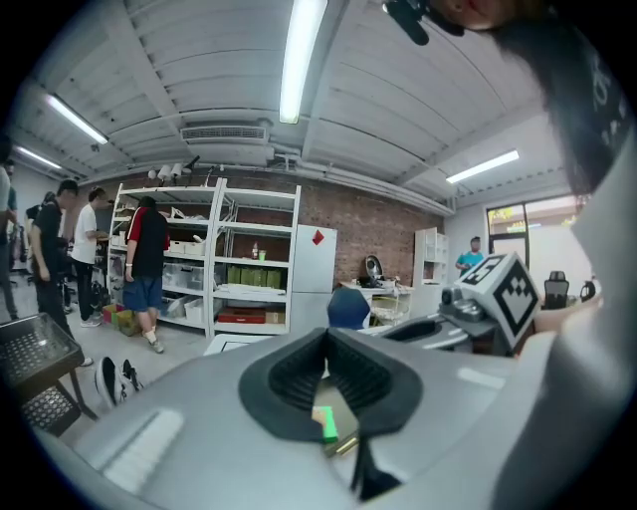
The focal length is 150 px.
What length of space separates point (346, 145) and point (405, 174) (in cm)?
129.9

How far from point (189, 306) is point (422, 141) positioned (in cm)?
386.5

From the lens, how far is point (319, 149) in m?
2.164

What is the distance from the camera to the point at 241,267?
192.0 centimetres

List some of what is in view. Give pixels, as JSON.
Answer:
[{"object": "bandage box", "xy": [326, 424]}]

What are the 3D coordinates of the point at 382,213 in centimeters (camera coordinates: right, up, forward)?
(123.1, 82.5, 284.5)

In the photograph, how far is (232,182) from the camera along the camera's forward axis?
2180mm

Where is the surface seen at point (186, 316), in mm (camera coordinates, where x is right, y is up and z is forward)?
(-1680, -770, 1417)

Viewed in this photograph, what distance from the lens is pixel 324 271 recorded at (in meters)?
1.873

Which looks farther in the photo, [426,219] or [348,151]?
[426,219]

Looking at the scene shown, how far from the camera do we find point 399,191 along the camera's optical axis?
8.359ft

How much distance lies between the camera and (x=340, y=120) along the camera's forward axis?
153.8cm

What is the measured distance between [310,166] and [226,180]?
1197 millimetres

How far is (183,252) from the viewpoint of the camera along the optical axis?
1466mm

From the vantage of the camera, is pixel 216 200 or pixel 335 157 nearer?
pixel 216 200

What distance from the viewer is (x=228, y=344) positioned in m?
0.421

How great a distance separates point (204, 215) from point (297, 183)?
65.10 inches
